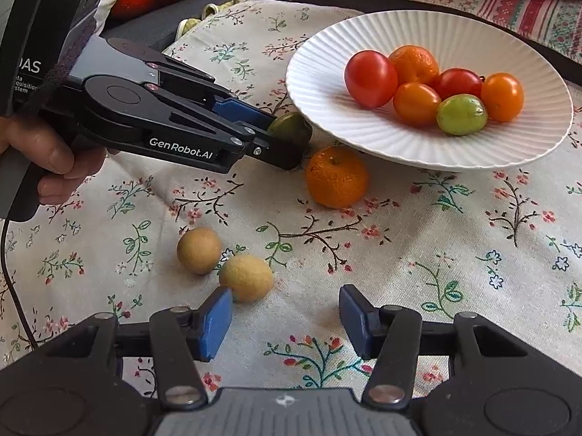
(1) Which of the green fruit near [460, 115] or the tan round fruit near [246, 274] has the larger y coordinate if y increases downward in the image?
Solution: the tan round fruit
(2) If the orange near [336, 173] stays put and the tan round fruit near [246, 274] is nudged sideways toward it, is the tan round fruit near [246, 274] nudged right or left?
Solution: right
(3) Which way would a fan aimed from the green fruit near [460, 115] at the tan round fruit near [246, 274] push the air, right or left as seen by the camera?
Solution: left
